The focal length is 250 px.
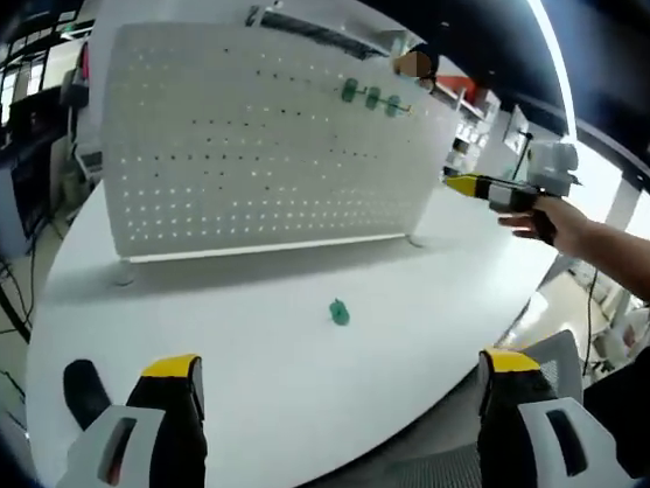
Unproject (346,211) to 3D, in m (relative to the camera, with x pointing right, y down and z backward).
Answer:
(0.043, -0.066, -0.510)

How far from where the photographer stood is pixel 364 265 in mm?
508

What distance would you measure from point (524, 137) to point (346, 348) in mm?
2437

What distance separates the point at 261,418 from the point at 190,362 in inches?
7.63

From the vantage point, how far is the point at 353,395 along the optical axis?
0.267 meters

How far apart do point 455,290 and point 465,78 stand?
468.1 centimetres

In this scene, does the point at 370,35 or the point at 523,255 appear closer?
the point at 523,255

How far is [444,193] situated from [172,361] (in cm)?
148.4

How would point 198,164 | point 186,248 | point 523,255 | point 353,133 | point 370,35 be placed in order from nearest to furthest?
point 198,164
point 186,248
point 353,133
point 523,255
point 370,35

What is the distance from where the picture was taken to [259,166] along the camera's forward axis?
36.3cm

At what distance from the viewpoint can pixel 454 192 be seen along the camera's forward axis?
57.53 inches

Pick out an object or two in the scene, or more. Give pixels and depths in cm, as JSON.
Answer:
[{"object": "white bench", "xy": [253, 341], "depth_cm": 30.1}, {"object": "upright perforated mounting plate", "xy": [253, 154], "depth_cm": 34.6}]

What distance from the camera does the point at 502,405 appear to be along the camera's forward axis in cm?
5.8

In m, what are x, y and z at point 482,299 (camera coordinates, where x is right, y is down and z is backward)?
(0.380, 0.136, -0.503)

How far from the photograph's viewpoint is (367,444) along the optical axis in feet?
0.693

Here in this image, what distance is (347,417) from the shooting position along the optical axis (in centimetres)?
23.9

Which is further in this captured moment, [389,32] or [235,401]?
[389,32]

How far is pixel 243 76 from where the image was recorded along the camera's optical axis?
0.869ft
